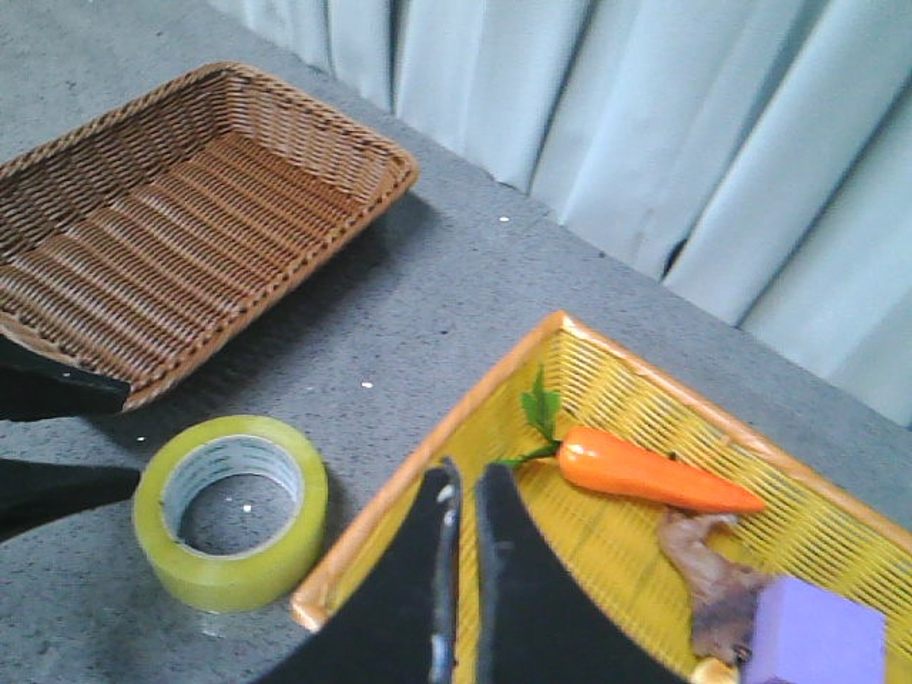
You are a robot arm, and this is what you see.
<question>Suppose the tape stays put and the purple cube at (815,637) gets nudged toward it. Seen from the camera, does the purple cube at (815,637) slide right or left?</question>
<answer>left</answer>
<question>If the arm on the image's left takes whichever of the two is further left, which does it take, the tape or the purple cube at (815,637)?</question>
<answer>the tape</answer>
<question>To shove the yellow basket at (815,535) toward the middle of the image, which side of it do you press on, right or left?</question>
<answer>right</answer>
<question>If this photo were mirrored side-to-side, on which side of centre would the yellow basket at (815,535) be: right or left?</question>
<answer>left</answer>
